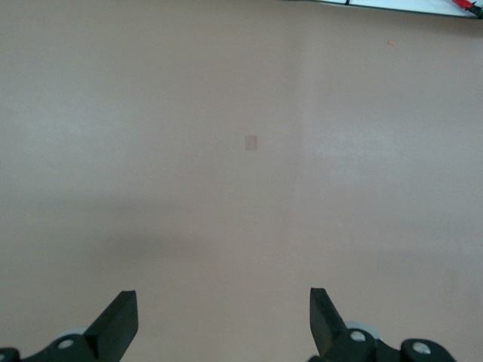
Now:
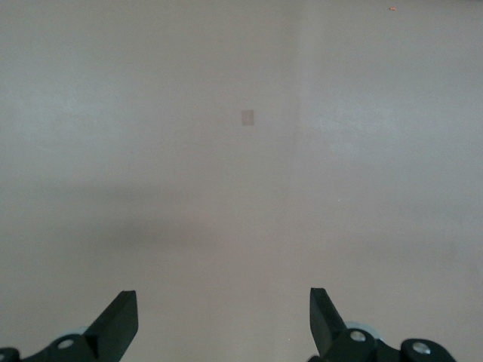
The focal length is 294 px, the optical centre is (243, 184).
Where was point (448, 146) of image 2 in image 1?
[447, 174]
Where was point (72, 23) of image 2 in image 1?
[84, 49]
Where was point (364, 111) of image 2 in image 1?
[364, 139]
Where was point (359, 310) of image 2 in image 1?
hidden
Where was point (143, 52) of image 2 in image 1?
[151, 78]
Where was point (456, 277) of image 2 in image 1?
[458, 305]
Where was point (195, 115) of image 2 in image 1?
[200, 140]
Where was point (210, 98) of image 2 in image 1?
[214, 123]
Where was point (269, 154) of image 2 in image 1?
[272, 179]
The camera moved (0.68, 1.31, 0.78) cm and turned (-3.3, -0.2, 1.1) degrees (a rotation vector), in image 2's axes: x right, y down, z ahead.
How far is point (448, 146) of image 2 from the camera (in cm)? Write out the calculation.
Match in image 1: (447, 174)
Lens distortion: small
Corrected for the turn = (447, 174) rotated by (3.3, 0.2, -1.1) degrees = (449, 153)
Shift in y = 153 − 146 = 7 px, too small to triangulate
Depth by eye ≈ 57.5 cm
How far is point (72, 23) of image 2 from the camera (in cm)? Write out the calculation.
Match in image 1: (84, 49)
Lens distortion: small
Corrected for the turn = (84, 49) rotated by (3.3, 0.2, -1.1) degrees = (78, 31)
Shift in y = 31 − 23 = 8 px, too small to triangulate
Depth by eye ≈ 52.9 cm
